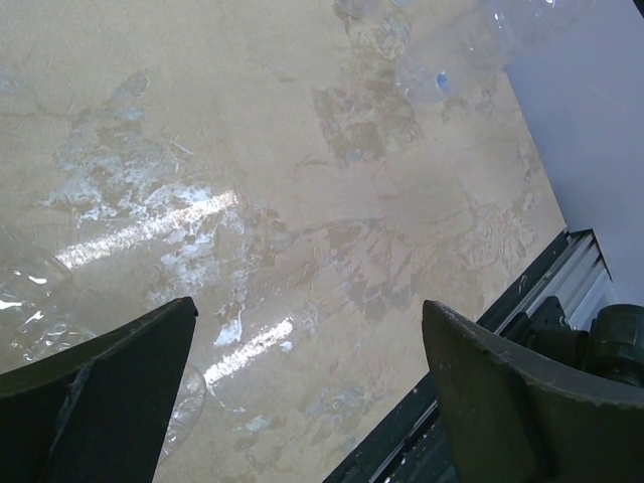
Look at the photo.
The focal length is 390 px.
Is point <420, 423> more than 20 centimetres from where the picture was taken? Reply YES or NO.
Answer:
YES
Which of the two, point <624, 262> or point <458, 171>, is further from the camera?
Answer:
point <624, 262>
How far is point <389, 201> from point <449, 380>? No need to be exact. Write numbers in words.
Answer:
thirty centimetres
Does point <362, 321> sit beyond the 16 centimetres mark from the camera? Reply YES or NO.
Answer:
YES
